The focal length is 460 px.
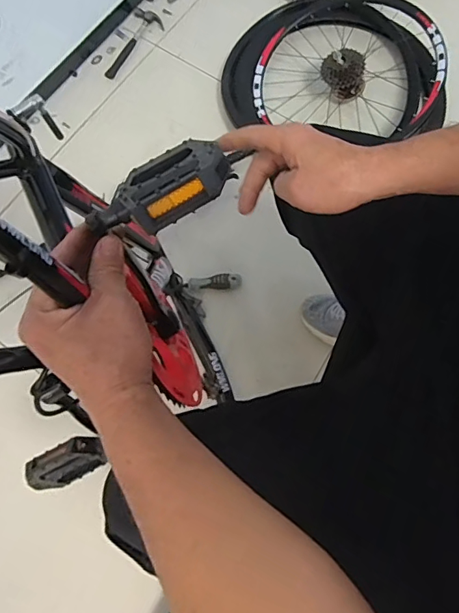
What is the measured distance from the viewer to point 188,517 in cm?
30.3

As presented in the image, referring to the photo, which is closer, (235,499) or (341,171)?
(235,499)

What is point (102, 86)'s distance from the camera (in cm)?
113.4

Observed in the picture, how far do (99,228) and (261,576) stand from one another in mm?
249

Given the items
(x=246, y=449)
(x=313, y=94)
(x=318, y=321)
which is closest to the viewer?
(x=246, y=449)

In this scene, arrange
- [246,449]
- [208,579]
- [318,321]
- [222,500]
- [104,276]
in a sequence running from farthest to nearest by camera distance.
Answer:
[318,321], [246,449], [104,276], [222,500], [208,579]

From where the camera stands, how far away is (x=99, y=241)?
36.4 centimetres

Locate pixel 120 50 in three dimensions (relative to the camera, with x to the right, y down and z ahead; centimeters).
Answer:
(-29.1, -69.5, 115.5)

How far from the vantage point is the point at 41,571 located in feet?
3.995

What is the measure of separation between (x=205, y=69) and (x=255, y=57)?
14.6cm

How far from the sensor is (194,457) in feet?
1.090

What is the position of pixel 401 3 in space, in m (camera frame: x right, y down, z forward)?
(0.420, -0.744, 0.977)

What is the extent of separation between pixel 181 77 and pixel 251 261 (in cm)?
53.1

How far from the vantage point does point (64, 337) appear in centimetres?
33.7

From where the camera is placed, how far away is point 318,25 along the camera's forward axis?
3.604 ft

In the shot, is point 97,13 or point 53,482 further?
point 97,13

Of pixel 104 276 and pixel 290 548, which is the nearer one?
pixel 290 548

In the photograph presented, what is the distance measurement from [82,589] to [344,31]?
5.065 ft

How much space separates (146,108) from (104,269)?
92.4 centimetres

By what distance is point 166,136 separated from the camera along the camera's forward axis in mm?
1149

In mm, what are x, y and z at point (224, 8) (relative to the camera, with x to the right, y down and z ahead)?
(-15, -858, 1186)

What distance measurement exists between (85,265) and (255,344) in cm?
71.6

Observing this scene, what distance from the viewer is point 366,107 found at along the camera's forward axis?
1.006 metres
